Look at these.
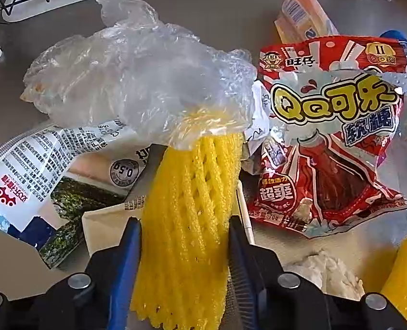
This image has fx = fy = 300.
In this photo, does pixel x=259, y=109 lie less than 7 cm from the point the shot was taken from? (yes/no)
no
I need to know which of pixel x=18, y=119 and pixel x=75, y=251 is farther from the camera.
pixel x=18, y=119
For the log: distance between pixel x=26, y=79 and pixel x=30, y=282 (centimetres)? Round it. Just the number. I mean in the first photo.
12
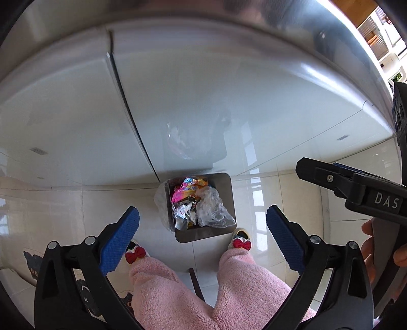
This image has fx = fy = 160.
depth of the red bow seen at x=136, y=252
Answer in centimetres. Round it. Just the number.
58
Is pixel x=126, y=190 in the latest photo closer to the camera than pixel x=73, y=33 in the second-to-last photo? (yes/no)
no
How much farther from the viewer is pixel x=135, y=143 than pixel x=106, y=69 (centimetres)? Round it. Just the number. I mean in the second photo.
15
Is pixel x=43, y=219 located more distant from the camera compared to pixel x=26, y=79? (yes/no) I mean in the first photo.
no
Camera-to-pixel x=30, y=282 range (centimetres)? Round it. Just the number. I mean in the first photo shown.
15
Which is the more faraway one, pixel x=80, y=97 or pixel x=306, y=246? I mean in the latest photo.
pixel x=80, y=97
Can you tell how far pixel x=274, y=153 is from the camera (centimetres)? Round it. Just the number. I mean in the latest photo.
42
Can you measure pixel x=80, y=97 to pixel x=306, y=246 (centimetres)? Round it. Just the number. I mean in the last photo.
21
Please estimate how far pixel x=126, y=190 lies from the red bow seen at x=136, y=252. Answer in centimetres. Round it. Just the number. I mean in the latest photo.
31
